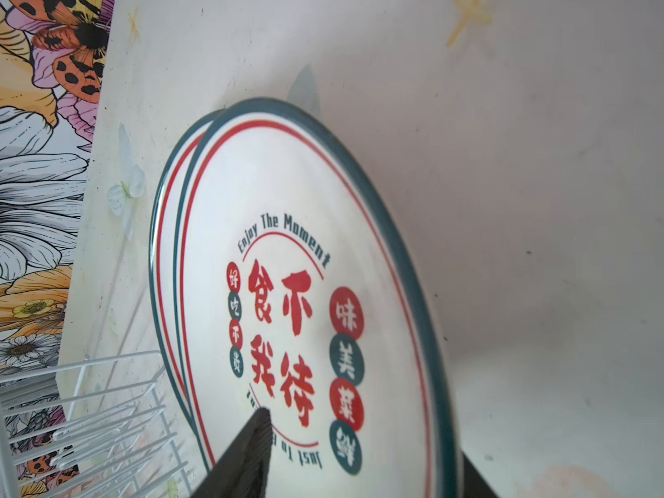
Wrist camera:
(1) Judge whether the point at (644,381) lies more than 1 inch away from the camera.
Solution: Yes
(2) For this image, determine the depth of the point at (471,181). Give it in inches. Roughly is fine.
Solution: 4 inches
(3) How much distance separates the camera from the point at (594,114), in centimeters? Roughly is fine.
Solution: 8 centimeters
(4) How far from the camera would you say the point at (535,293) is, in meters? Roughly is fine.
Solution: 0.09 meters
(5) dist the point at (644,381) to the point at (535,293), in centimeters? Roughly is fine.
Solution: 3 centimeters
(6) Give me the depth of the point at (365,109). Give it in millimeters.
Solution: 128 millimeters
